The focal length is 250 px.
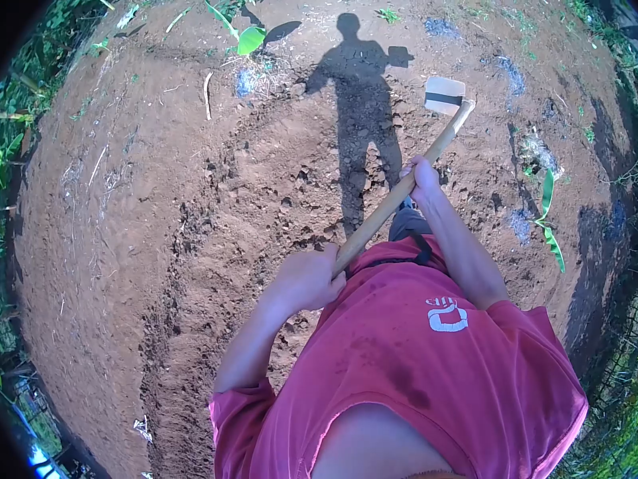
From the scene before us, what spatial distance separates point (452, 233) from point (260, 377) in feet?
1.389

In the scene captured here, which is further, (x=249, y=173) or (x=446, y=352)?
(x=249, y=173)

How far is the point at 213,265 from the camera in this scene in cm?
141.1

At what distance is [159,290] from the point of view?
1.564 m

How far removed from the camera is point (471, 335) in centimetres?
19.7

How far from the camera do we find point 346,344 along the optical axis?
25.1 centimetres

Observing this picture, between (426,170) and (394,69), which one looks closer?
(426,170)

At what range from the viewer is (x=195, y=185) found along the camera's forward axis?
1.516m

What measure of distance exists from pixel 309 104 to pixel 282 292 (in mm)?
1347

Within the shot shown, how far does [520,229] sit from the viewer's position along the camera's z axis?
1266 millimetres

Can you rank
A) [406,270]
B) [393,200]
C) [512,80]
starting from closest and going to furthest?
[406,270] → [393,200] → [512,80]

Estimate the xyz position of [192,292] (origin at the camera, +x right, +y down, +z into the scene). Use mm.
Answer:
(-816, 332, 1398)

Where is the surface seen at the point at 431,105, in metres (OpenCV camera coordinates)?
(0.451, -0.560, 0.829)

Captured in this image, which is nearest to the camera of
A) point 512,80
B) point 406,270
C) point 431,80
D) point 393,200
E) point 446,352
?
point 446,352

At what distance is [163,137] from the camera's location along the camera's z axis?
4.424ft

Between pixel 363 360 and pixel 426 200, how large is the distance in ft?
1.201

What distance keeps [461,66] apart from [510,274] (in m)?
1.538

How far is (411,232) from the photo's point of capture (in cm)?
63.5

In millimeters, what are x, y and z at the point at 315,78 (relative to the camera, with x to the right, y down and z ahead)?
(-42, -980, 1265)

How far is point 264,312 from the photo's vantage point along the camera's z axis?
326mm

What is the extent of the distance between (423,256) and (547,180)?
1306 millimetres

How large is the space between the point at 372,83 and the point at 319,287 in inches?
60.29

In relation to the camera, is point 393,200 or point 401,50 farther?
point 401,50
